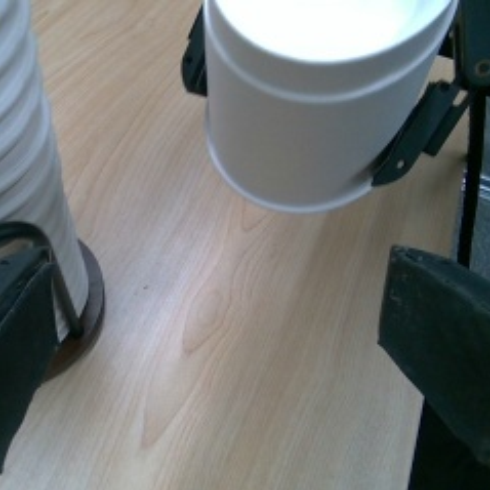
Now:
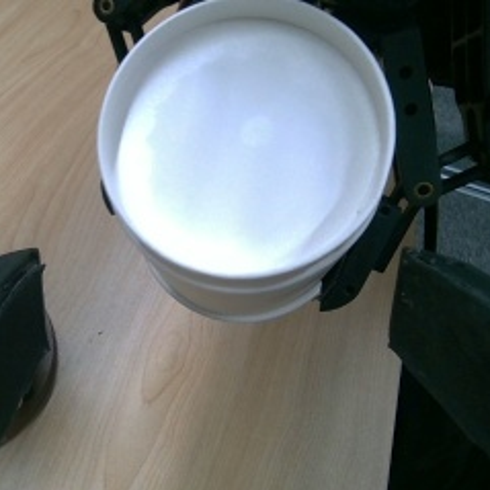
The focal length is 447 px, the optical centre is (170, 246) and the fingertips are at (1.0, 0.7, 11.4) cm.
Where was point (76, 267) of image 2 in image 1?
[126, 227]
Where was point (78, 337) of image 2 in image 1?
[125, 289]
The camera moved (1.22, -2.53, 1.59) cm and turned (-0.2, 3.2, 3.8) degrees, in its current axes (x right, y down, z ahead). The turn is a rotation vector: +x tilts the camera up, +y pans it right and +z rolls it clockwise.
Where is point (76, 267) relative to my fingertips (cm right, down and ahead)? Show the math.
In image 1: (126, 227)
Lens distortion: small
Without the rotation = (126, 227) rotated by (0.2, -3.2, -3.8) degrees = (99, 229)
Disparity in y = 229 − 267 = -38 px
Pixels from centre = 229 − 246 = -17 px
Depth = (focal length × move down − pixels from centre × move ahead) / disparity = (447 × (-2.53) − (-17) × 1.59) / (-38) = (-1130.91 − (-27.03)) / (-38) = -1103.88 / (-38) = 29.0 cm
Right of the camera = (x − centre x) × depth / focal length = (76 − 170) × 29.0 / 447 = -6.1 cm
Down from the camera = (y − centre y) × depth / focal length = (267 − 246) × 29.0 / 447 = 1.4 cm
Offset = (right, down, depth) − fingertips = (-6.1, 1.4, 29.0) − (1.0, 0.7, 11.4) = (-7.1, 0.7, 17.6) cm
Between the fingers? no
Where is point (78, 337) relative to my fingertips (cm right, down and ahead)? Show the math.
In image 1: (125, 289)
Lens distortion: small
Without the rotation = (125, 289) rotated by (0.2, -3.2, -3.8) degrees = (103, 291)
Disparity in y = 291 − 337 = -46 px
Pixels from centre = 291 − 246 = 45 px
Depth = (focal length × move down − pixels from centre × move ahead) / disparity = (447 × (-2.53) − 45 × 1.59) / (-46) = (-1130.91 − 71.55) / (-46) = -1202.46 / (-46) = 26.1 cm
Right of the camera = (x − centre x) × depth / focal length = (78 − 170) × 26.1 / 447 = -5.4 cm
Down from the camera = (y − centre y) × depth / focal length = (337 − 246) × 26.1 / 447 = 5.3 cm
Offset = (right, down, depth) − fingertips = (-5.4, 5.3, 26.1) − (1.0, 0.7, 11.4) = (-6.4, 4.6, 14.7) cm
Between the fingers? no
